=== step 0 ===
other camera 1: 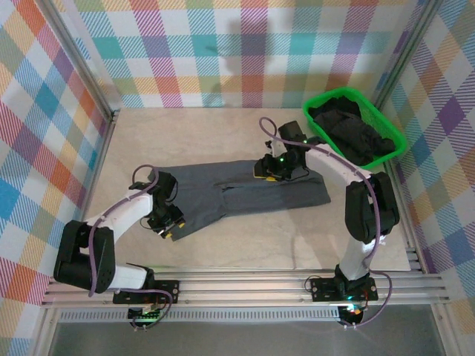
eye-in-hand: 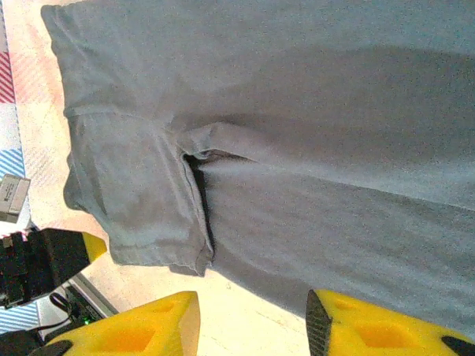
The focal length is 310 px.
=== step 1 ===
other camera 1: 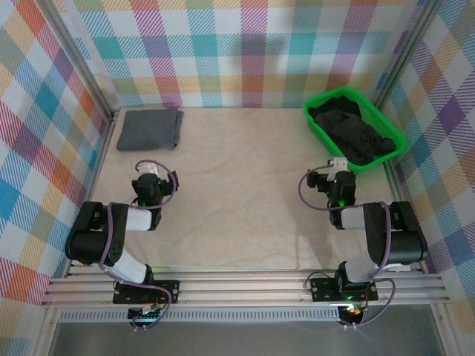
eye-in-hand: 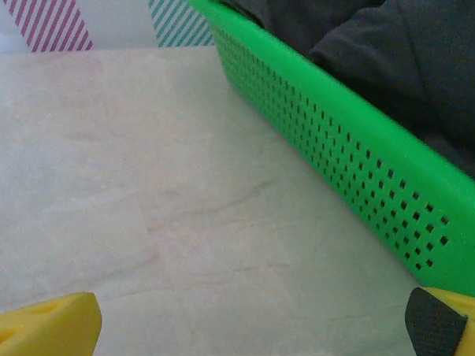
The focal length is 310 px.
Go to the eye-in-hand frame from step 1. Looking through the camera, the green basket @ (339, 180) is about nineteen centimetres away.
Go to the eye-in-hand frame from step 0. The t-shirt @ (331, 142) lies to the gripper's right.
